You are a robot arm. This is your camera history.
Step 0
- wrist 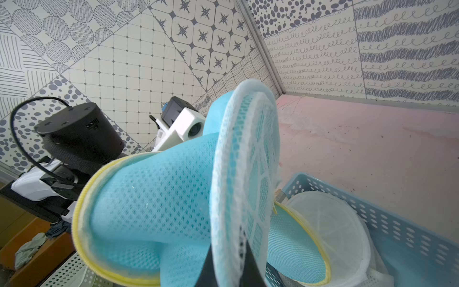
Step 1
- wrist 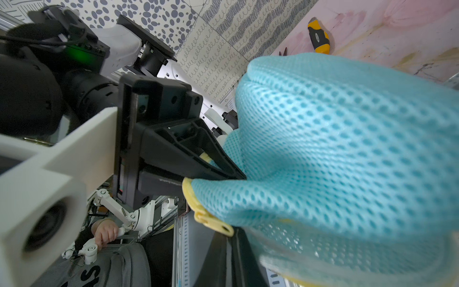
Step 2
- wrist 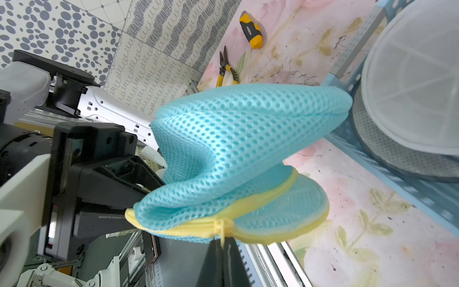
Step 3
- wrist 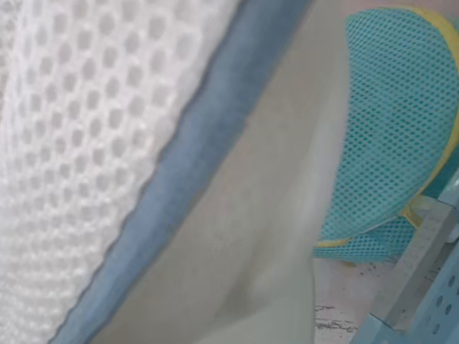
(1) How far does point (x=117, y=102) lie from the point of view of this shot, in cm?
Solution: 6.2cm from the camera.
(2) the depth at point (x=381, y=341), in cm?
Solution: Close to 30.5cm.
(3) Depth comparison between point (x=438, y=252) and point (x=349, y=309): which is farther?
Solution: Point (x=349, y=309) is further away.
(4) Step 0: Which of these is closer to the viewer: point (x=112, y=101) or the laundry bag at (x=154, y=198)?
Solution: The laundry bag at (x=154, y=198) is closer.
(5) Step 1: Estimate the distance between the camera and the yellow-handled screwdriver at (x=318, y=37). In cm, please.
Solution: 42.1cm.
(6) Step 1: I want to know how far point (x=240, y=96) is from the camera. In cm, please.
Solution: About 10.1cm.
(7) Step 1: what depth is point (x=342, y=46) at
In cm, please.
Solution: 38.6cm from the camera.
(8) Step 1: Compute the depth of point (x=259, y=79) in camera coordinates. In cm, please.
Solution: Estimated at 7.8cm.
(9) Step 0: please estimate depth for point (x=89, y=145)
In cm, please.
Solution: Looks like 18.2cm.
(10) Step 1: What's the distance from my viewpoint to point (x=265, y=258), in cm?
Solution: About 8.9cm.
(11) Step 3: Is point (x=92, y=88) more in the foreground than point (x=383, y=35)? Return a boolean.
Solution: True
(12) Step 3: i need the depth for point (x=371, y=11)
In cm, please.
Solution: It's 36.9cm away.
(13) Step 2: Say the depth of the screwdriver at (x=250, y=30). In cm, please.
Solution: The camera is 47.8cm from the screwdriver at (x=250, y=30).
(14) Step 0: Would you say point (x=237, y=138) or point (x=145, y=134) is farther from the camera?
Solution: Point (x=145, y=134), I'd say.
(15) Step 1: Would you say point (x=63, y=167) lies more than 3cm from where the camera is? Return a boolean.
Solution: True
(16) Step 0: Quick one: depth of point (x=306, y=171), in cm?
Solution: Point (x=306, y=171) sits about 47.1cm away.
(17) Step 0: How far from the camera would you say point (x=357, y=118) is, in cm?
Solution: Roughly 49.2cm.
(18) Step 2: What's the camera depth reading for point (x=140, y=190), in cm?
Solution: Somewhere near 14.7cm.
